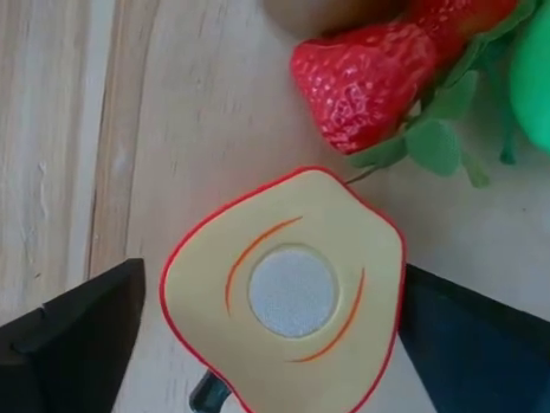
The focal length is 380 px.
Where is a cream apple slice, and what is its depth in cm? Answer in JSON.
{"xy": [284, 294], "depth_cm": 9.0}
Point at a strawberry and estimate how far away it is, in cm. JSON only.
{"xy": [369, 77], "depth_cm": 8.5}
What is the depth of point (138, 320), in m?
0.10
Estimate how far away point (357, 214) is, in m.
0.09
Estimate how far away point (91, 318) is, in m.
0.07
